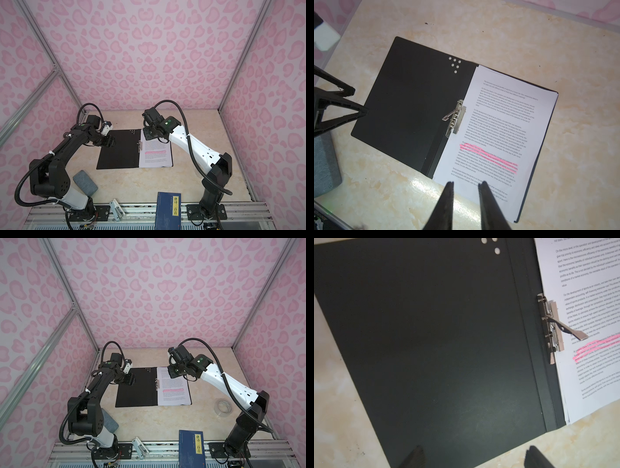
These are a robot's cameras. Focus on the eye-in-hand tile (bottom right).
offset from gripper axis to the files at (600, 317) - right: 21.1 cm, up: 5.0 cm
gap fingertips the metal clip at (551, 325) - 20.5 cm
